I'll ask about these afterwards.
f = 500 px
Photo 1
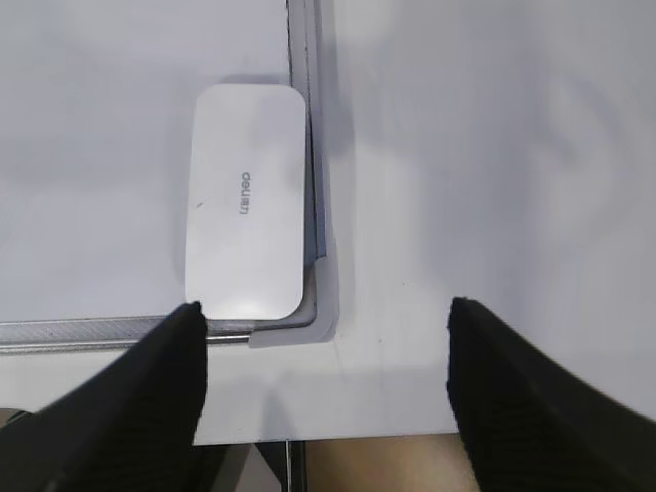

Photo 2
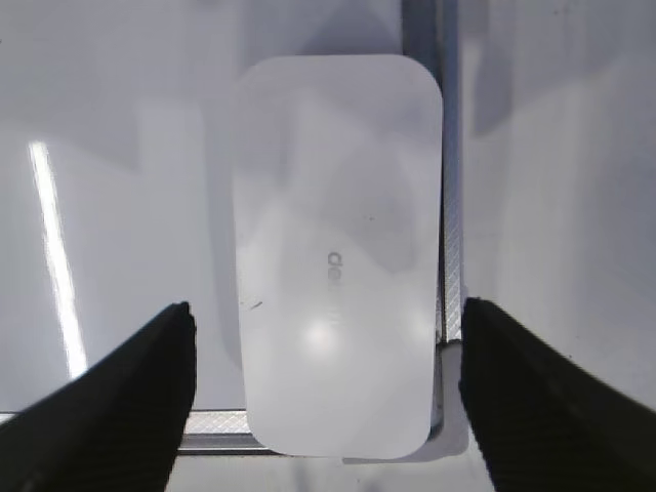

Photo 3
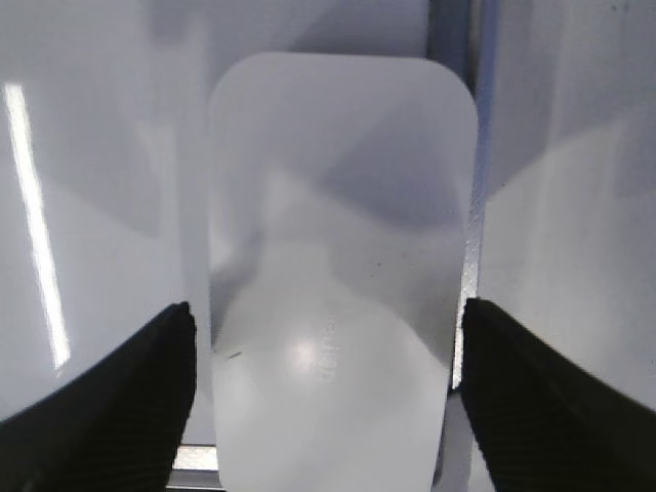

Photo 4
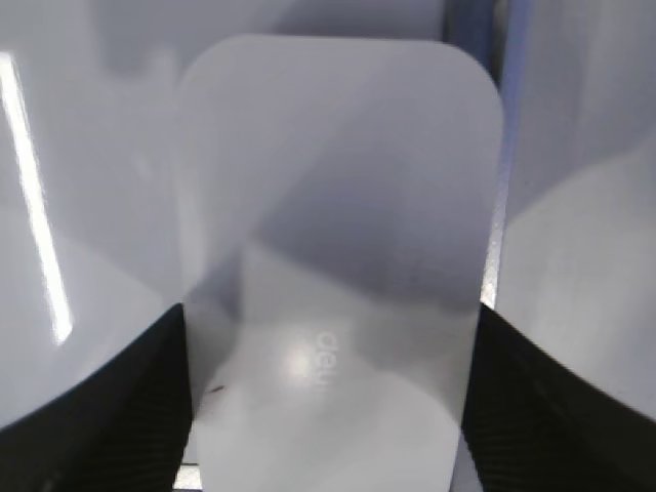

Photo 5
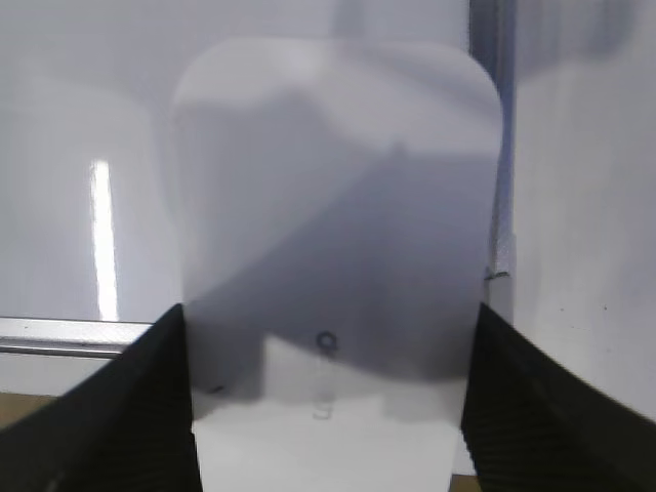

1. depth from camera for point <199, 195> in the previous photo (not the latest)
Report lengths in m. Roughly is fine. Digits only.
0.10
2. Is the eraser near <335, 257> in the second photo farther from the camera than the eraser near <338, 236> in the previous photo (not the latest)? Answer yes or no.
yes
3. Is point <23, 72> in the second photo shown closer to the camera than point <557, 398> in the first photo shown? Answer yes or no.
no
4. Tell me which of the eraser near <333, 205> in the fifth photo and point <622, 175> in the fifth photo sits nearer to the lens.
eraser near <333, 205> in the fifth photo
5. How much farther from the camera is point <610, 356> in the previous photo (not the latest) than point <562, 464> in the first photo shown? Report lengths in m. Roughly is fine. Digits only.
0.09
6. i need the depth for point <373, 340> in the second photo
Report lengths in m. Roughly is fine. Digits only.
0.17
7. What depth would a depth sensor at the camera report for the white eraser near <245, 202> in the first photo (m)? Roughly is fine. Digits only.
0.26
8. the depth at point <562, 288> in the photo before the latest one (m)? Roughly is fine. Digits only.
0.15
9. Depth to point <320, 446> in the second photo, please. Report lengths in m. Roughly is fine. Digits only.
0.18
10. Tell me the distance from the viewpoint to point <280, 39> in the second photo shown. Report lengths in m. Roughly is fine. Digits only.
0.17
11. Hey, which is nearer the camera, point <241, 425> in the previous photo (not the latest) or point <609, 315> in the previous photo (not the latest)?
point <241, 425> in the previous photo (not the latest)
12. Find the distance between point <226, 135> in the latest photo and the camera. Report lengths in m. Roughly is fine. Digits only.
0.09
